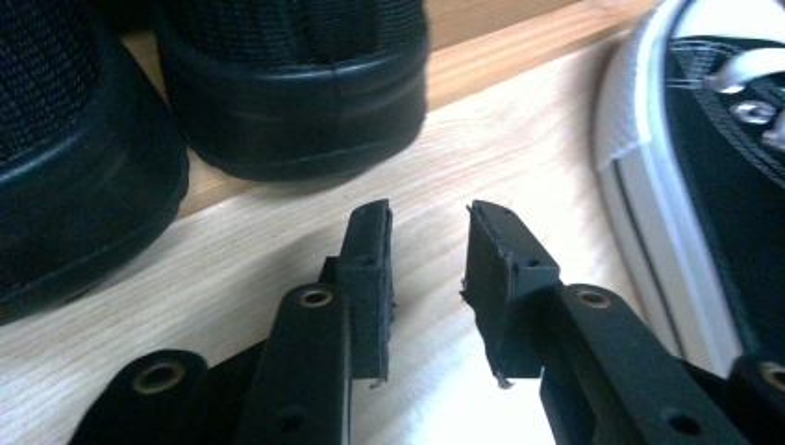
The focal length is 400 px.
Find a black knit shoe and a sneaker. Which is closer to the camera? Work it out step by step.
Black knit shoe: pixel (295, 76), depth ≈ 9.4 cm
Sneaker: pixel (691, 134), depth ≈ 14.2 cm
Compare the depths: 9.4 < 14.2
Closer: black knit shoe
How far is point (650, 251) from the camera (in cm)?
14.2
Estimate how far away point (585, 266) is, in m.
0.15
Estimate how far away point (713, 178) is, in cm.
13.3
